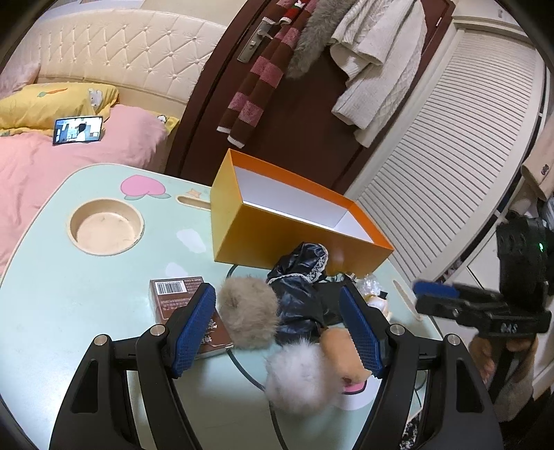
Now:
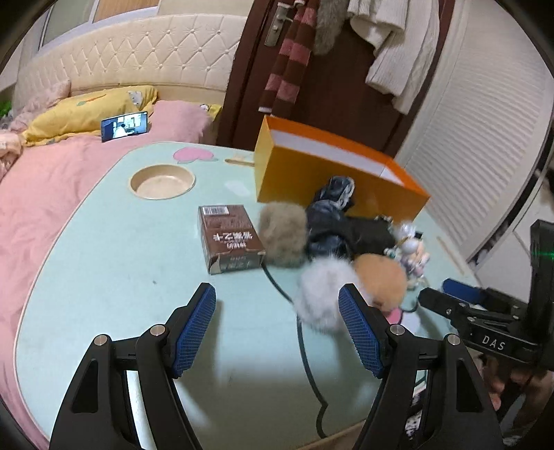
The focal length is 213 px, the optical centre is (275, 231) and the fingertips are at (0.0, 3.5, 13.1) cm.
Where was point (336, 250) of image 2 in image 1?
[307, 334]
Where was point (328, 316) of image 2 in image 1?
[302, 400]
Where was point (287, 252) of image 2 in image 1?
[256, 340]
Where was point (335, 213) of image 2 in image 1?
[306, 288]
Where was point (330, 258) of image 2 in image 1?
[302, 346]
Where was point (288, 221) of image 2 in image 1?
[259, 310]
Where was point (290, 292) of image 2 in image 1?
[259, 379]
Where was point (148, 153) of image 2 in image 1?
[93, 178]
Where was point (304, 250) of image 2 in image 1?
[274, 336]
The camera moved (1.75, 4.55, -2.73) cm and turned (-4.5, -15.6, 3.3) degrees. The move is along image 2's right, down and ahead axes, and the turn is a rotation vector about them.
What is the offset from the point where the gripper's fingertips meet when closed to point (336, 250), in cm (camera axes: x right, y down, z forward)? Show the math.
In image 1: (307, 334)
Lens distortion: too large to triangulate
Estimated depth ≈ 15.9 cm
Right of the camera ≈ 4.7 cm
Down from the camera ≈ 1.5 cm
Offset = (right, down, depth) − fingertips = (4.7, 1.5, 15.9) − (0.0, 3.5, 13.1) = (4.7, -2.0, 2.8) cm
Between the fingers? no
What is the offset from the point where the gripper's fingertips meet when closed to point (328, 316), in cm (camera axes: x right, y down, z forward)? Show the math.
In image 1: (302, 400)
Lens distortion: too large to triangulate
Estimated depth ≈ 12.3 cm
Right of the camera ≈ 3.4 cm
Down from the camera ≈ 5.3 cm
Offset = (right, down, depth) − fingertips = (3.4, 5.3, 12.3) − (0.0, 3.5, 13.1) = (3.4, 1.8, -0.8) cm
Between the fingers? maybe
